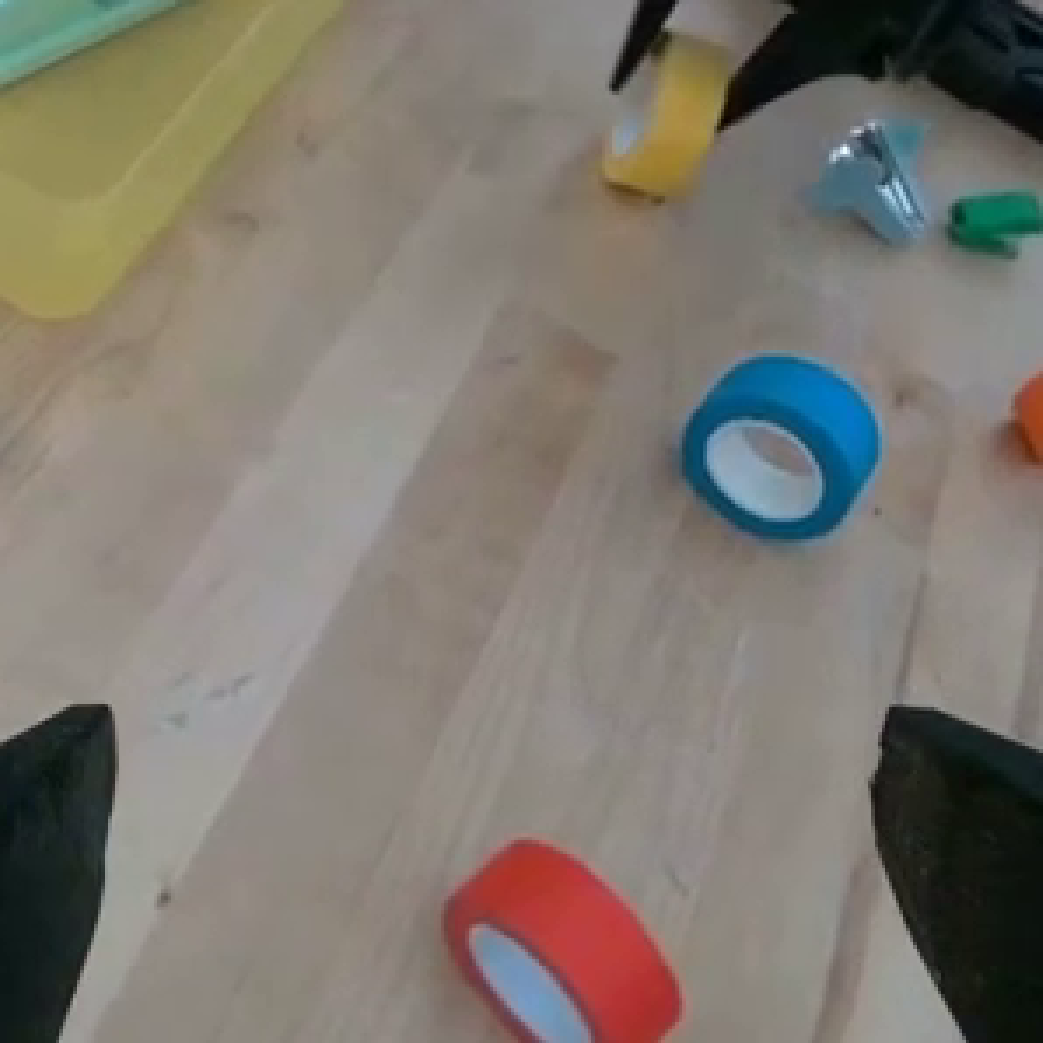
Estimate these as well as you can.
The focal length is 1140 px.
Quick check: how far is the red tape roll at column 554, row 950 from the blue tape at column 785, row 393 in centimeters?
About 20 centimetres.
What gripper opening do I need for the blue tape at column 785, row 393 in centimeters?
About 6 centimetres.
